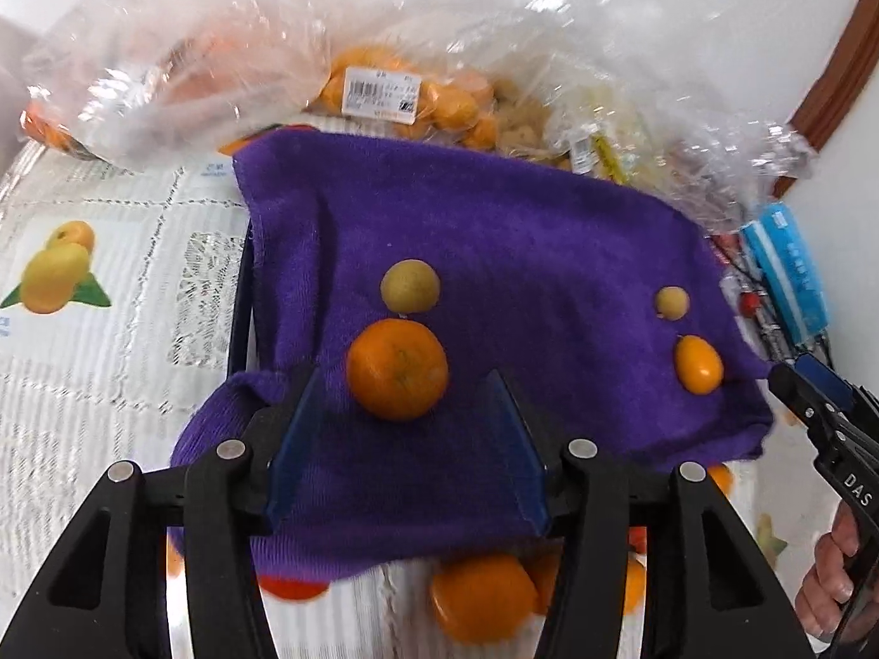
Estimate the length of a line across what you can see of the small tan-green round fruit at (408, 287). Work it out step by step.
Actual size ≈ 2.9 cm
Edges: (380, 287), (440, 287)
Size in the image = 440 - 380 = 60 px
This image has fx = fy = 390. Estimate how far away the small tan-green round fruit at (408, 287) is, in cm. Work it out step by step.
Distance from the camera = focal length × actual size / size in the image = 390 × 2.9 / 60 = 18.9 cm
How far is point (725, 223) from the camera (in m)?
0.249
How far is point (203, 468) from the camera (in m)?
0.066
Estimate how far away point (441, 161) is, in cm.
22.7
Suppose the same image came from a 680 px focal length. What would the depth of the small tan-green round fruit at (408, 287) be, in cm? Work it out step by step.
Distance from the camera = focal length × actual size / size in the image = 680 × 2.9 / 60 = 32.9 cm
